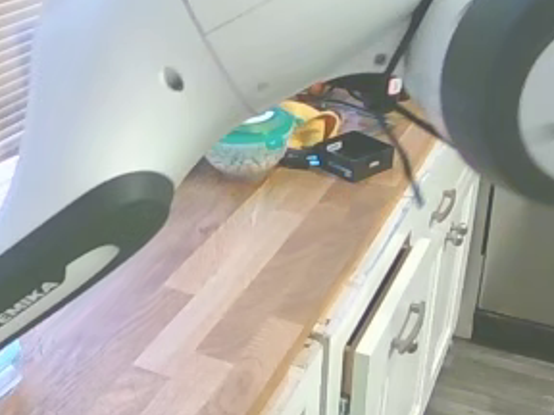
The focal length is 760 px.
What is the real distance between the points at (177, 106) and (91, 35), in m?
0.047
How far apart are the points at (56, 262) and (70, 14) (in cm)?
10.7
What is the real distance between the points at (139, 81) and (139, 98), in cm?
0.7
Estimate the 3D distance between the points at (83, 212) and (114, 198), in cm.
1.4
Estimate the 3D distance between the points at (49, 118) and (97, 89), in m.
0.026
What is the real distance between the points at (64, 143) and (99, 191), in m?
0.025
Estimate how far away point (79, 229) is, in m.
0.324
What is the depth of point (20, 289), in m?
0.335
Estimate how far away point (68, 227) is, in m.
0.324
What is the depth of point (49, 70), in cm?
33.1
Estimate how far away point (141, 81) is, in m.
0.317
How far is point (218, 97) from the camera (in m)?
0.328
